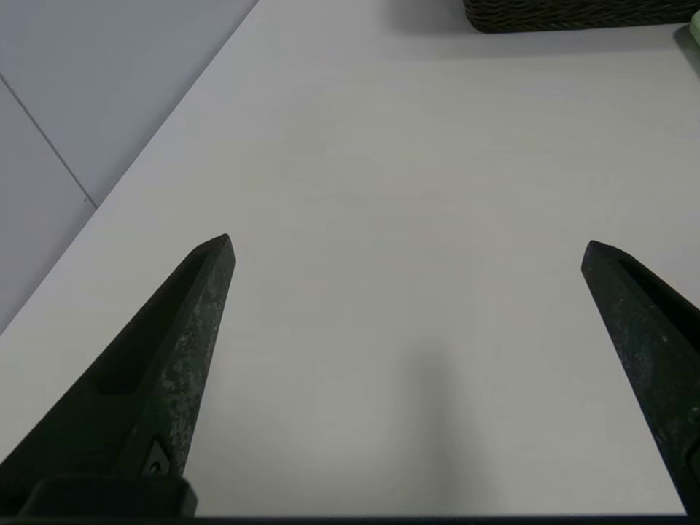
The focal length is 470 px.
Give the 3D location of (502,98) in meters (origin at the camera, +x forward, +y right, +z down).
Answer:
(0.349, 0.115, -0.123)

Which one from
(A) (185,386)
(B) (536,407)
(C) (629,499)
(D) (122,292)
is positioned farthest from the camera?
(D) (122,292)

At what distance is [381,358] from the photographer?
21.6 centimetres

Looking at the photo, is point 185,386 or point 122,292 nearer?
point 185,386

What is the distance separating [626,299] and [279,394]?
0.504 feet

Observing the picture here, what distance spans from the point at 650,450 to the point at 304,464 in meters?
0.133

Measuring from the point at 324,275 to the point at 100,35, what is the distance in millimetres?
248

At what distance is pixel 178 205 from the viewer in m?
0.318

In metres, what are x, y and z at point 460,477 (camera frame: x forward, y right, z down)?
(0.175, 0.042, 0.082)

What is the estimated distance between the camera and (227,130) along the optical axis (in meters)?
0.376

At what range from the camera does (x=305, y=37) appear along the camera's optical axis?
0.483 metres

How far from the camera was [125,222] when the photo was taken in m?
0.315

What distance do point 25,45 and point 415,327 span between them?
10.94 inches

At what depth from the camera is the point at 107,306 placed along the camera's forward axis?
26.5cm

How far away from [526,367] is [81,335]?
0.226m

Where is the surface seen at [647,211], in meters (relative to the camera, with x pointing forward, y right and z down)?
(0.251, 0.164, -0.028)

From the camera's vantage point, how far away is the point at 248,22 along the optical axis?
0.535m

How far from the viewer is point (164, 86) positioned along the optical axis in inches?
16.36

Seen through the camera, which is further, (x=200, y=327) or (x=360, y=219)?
(x=360, y=219)

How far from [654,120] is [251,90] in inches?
12.49

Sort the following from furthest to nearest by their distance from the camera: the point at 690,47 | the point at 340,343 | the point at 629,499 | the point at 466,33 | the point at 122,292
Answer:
the point at 466,33
the point at 690,47
the point at 122,292
the point at 340,343
the point at 629,499

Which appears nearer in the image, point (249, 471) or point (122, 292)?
point (249, 471)

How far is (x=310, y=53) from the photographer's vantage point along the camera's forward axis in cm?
45.3
